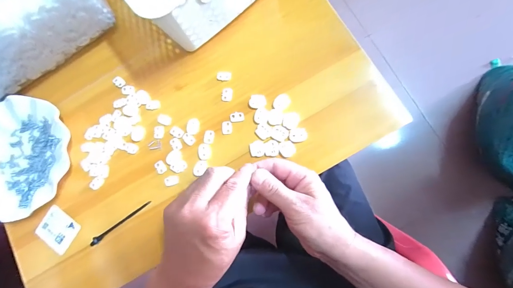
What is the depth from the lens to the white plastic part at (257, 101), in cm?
35.5
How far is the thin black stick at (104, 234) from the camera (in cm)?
35.7
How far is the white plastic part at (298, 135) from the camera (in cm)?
34.0
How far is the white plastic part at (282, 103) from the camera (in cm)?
34.7
